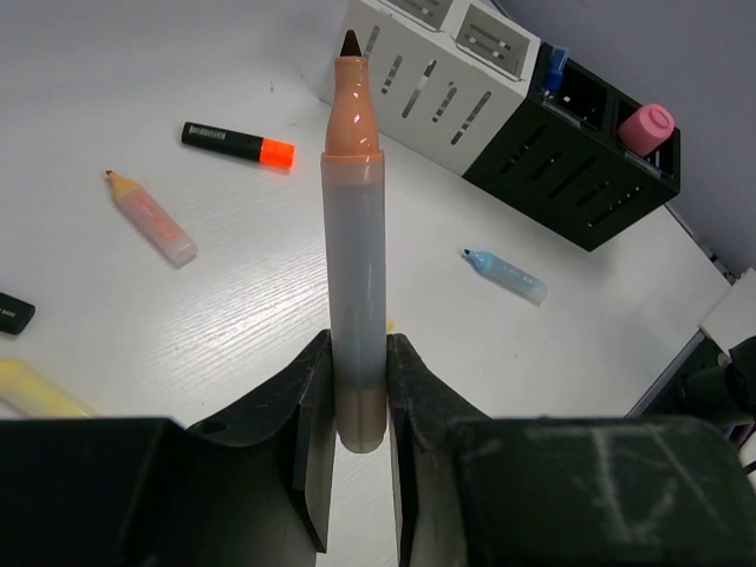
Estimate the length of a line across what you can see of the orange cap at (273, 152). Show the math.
True size ≈ 3.2 cm
Edges: (260, 149), (293, 157)
Apparent size = √((293 − 260)² + (157 − 149)²) = 34 px
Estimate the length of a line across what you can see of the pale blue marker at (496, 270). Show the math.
True size ≈ 10.4 cm
Edges: (463, 252), (545, 297)
Apparent size = √((545 − 463)² + (297 − 252)²) = 94 px
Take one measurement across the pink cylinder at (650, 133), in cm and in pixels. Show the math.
True size ≈ 4.3 cm
Edges: (632, 114), (661, 145)
Apparent size = √((661 − 632)² + (145 − 114)²) = 42 px
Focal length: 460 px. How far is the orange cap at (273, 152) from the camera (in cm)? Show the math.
Depth = focal length × true size ÷ apparent size = 460 × 3.2 ÷ 34 = 43.3 cm
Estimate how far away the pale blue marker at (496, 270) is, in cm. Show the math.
Depth = focal length × true size ÷ apparent size = 460 × 10.4 ÷ 94 = 50.9 cm
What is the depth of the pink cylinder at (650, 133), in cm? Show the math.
Depth = focal length × true size ÷ apparent size = 460 × 4.3 ÷ 42 = 47.1 cm
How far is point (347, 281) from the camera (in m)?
0.106
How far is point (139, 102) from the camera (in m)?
0.434
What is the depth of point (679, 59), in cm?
63.5
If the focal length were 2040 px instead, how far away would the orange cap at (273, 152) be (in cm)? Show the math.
Depth = focal length × true size ÷ apparent size = 2040 × 3.2 ÷ 34 = 192.0 cm
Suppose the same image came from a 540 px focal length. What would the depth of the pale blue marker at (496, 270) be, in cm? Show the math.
Depth = focal length × true size ÷ apparent size = 540 × 10.4 ÷ 94 = 59.7 cm
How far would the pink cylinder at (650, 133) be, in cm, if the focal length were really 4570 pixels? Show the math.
Depth = focal length × true size ÷ apparent size = 4570 × 4.3 ÷ 42 = 467.9 cm
